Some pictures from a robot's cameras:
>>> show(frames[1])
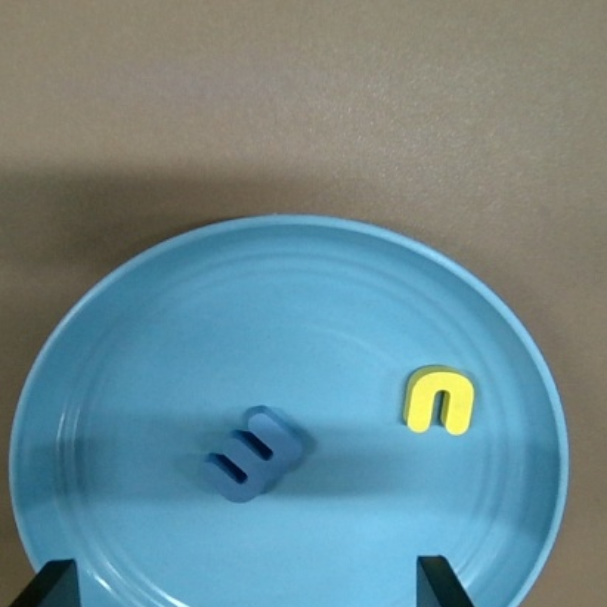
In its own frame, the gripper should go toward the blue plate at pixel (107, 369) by 5.3cm left and 5.0cm up.
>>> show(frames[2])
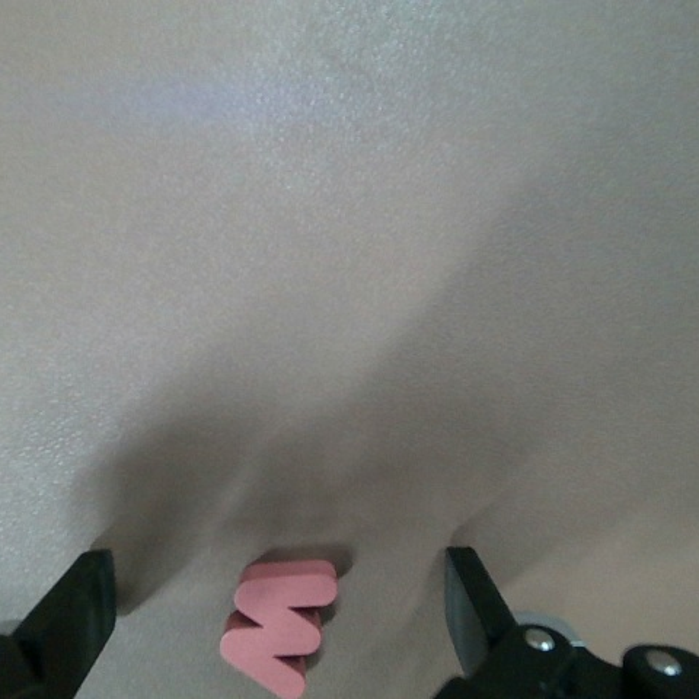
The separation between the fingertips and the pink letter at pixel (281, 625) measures 2.4cm.
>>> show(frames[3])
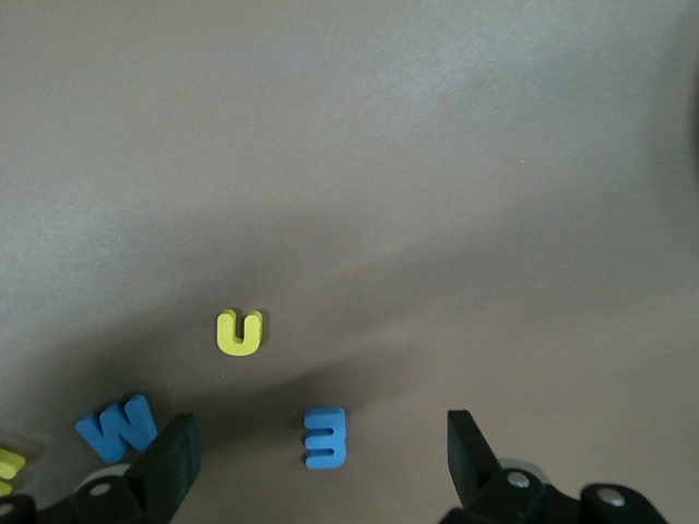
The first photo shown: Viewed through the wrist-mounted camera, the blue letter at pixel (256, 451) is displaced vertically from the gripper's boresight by 1.9cm up.
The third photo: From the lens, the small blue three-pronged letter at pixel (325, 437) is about 24.8cm away.
